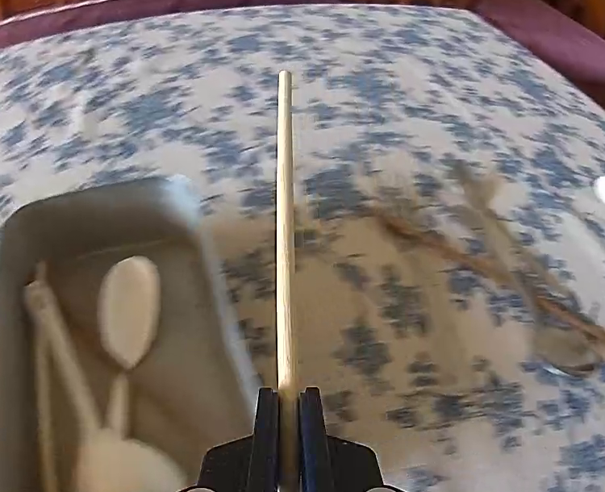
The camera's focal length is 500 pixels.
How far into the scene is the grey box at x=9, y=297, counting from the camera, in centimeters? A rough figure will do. 24 cm.
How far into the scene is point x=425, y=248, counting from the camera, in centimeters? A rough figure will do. 34 cm.
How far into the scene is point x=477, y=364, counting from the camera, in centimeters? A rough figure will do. 28 cm.
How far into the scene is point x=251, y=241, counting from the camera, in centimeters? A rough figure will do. 34 cm.
